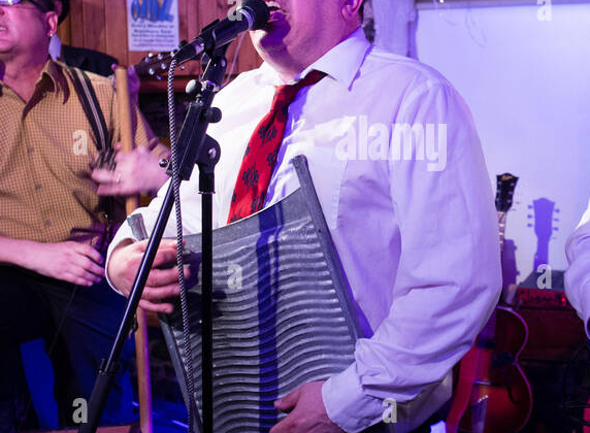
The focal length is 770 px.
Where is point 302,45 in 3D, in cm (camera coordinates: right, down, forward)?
(2, -47, 209)

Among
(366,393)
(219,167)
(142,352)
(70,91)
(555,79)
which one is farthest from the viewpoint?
(555,79)

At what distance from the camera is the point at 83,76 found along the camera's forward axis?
3.45 metres

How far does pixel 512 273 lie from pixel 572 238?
3465 millimetres

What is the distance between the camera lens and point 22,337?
10.6 feet

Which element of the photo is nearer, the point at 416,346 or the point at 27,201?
the point at 416,346

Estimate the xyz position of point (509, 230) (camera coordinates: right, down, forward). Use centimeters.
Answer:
(160, 10, 557)

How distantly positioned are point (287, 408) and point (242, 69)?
437 cm

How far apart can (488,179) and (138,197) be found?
63.6 inches

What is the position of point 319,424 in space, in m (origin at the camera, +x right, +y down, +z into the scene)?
(0.06, 0.48, 1.78)

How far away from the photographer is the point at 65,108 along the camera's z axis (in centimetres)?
347

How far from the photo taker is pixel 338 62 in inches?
79.6

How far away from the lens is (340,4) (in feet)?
6.99

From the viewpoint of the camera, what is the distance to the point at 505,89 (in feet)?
18.3

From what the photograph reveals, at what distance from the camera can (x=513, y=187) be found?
4.71m

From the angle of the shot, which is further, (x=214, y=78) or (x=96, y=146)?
(x=96, y=146)

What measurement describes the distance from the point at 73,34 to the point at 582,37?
368 cm

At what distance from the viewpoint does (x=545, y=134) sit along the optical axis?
5.46 m

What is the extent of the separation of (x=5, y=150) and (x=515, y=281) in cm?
349

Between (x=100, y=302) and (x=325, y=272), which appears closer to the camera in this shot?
(x=325, y=272)

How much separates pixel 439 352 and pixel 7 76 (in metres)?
2.52

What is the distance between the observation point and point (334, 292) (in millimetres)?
1795

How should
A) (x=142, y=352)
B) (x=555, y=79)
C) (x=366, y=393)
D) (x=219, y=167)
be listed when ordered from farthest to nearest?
(x=555, y=79) → (x=142, y=352) → (x=219, y=167) → (x=366, y=393)
